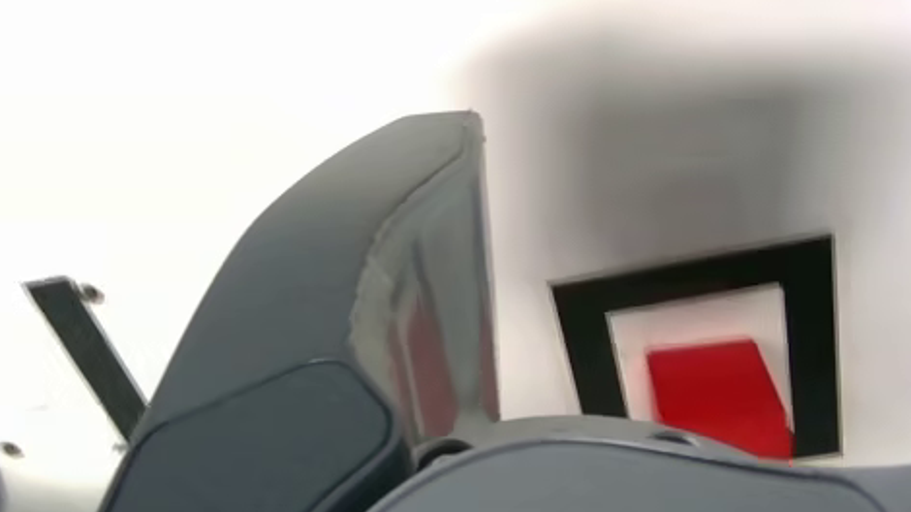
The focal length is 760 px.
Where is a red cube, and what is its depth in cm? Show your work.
Pixel: (720, 392)
Endpoints: (652, 409), (780, 397)
Apparent size = sqrt((780 - 652)^2 + (409 - 397)^2) = 129 px
Physical size: about 4.1 cm
Distance from the camera = focal length * physical size / apparent size = 760 * 4.1 / 129 = 24.2 cm
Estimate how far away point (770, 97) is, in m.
0.232
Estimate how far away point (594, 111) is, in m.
0.237
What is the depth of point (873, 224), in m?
0.250
